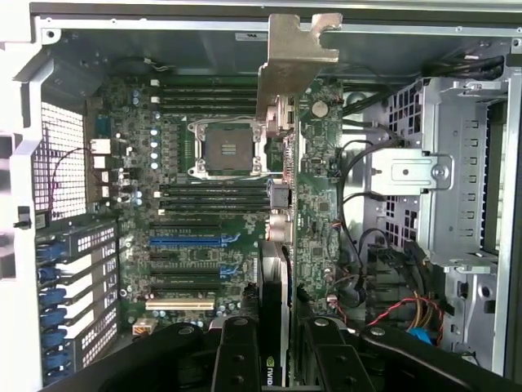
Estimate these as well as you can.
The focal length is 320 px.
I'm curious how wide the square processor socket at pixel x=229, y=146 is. About 6.1 cm across.
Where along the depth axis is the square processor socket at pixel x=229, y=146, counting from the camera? It's 40.4 cm away.
